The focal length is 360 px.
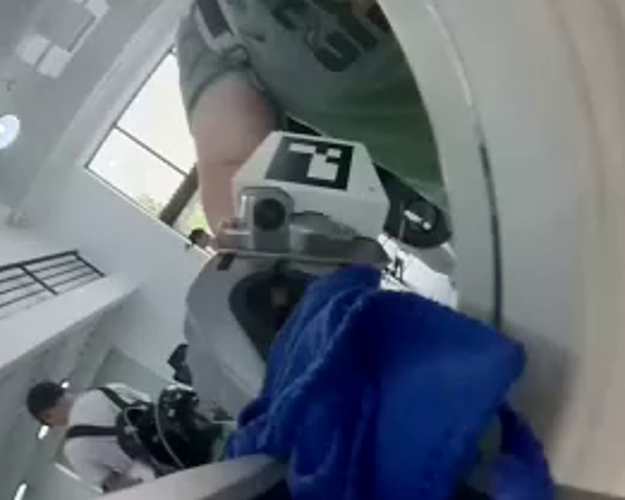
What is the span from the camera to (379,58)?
0.44 metres

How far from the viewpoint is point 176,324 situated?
431.5 cm

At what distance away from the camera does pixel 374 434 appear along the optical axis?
0.272 ft

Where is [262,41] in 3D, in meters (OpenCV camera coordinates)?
(-0.077, -0.307, 0.498)

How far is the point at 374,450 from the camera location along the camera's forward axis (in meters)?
0.08

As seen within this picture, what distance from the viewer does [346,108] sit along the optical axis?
513 millimetres

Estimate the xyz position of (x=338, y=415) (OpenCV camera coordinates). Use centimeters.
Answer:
(0.6, 4.2, 8.6)

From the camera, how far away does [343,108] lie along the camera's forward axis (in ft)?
1.69

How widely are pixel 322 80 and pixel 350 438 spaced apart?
50.3cm

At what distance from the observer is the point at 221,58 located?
0.54 metres

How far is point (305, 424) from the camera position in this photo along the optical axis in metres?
0.09

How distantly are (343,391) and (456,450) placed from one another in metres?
0.03

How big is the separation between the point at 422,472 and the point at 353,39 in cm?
49.4

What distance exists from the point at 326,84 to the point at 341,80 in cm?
2.4

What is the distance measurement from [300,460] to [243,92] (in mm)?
558

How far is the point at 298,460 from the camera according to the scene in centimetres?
8.2

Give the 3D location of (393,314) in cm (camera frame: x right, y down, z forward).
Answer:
(2.2, 1.7, 9.4)
